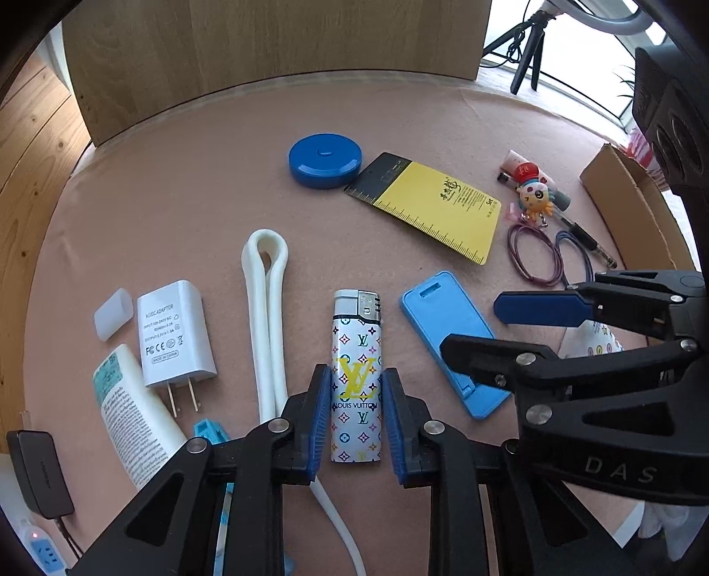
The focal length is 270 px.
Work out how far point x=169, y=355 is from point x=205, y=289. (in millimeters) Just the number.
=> 45
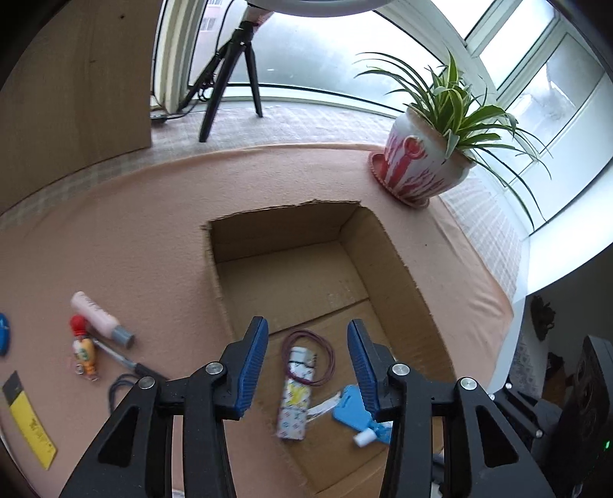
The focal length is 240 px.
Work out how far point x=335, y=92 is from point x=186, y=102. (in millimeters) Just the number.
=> 419
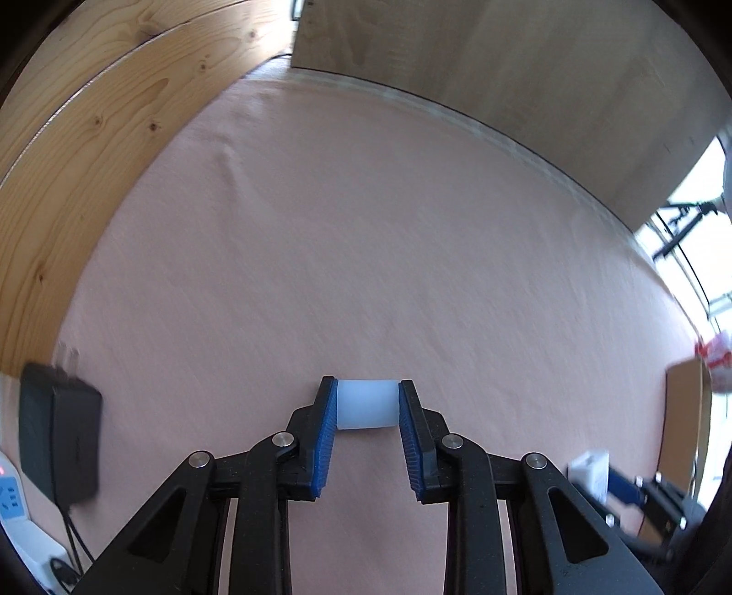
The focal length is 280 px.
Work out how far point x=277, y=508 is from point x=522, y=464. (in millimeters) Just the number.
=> 65
